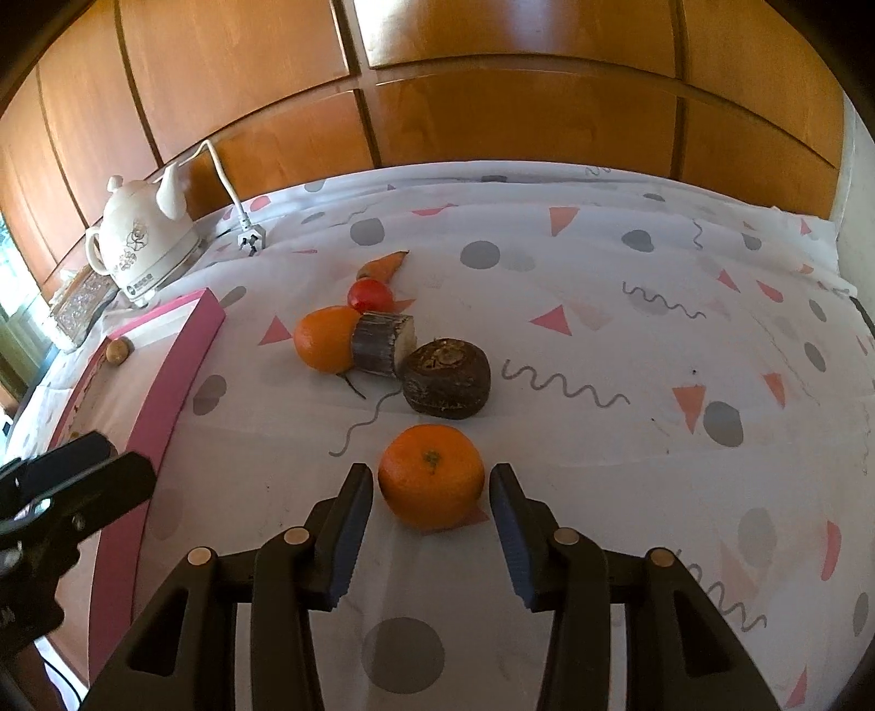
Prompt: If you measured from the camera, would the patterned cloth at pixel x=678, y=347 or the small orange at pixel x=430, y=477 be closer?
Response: small orange

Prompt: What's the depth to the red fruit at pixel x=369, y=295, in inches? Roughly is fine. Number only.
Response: 8

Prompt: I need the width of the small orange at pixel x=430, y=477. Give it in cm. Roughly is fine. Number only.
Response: 4

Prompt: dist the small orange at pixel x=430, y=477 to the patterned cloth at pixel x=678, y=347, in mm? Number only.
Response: 171

